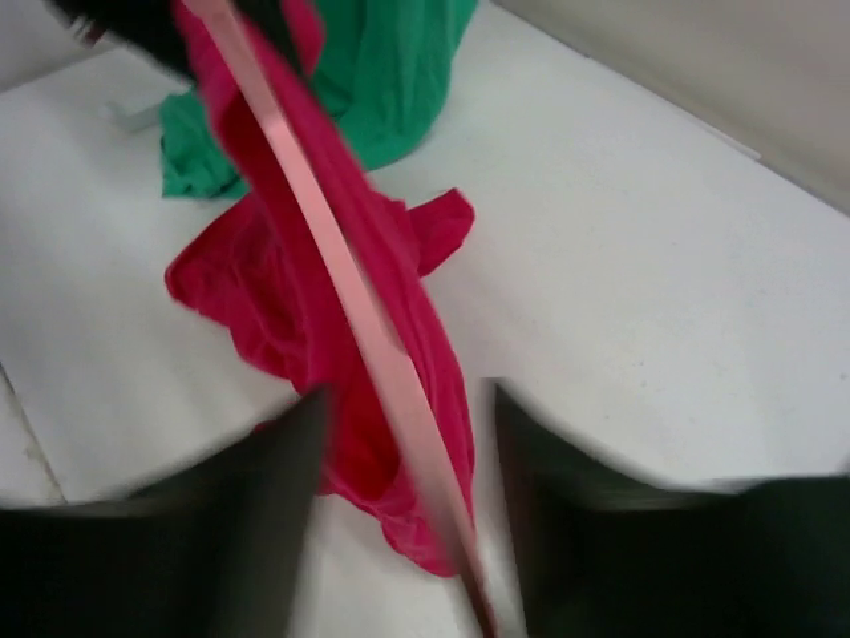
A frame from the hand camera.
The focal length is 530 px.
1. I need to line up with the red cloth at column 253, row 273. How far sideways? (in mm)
left by 135 millimeters
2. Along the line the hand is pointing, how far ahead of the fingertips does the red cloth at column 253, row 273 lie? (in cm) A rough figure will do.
22 centimeters
